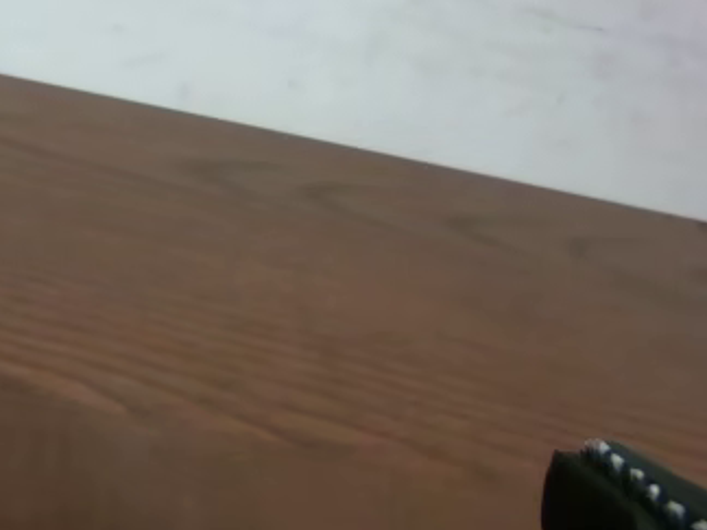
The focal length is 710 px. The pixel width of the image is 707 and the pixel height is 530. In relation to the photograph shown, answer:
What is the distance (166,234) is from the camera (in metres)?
0.43

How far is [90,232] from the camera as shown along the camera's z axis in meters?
0.41

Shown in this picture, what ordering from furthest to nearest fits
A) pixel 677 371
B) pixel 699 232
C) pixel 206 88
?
pixel 699 232, pixel 206 88, pixel 677 371

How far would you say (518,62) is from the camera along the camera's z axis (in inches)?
23.55

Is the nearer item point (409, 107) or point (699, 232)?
point (409, 107)

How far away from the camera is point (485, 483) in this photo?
34.3cm

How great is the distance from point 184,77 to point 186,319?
28.1 centimetres

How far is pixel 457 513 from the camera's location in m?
0.32

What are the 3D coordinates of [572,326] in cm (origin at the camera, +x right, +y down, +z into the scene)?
(13.4, 3.8, 48.0)

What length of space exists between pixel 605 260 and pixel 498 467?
267 millimetres

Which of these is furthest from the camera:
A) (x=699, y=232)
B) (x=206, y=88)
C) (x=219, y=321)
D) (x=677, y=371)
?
(x=699, y=232)

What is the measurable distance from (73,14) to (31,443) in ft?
1.29

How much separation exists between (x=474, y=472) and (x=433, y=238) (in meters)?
0.21

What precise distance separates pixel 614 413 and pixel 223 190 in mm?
278

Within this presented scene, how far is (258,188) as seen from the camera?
20.32 inches

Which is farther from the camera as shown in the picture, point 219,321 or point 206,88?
point 206,88

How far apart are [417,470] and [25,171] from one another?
0.31 meters

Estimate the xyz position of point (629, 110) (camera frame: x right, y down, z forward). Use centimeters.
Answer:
(22.3, -13.0, 63.0)

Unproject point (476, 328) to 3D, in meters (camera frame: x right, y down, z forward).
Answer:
(0.070, 0.037, 0.446)

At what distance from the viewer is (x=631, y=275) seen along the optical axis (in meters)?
0.56

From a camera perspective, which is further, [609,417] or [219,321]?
[609,417]

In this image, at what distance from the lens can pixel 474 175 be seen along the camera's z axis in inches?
25.34

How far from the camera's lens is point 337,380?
1.213 feet
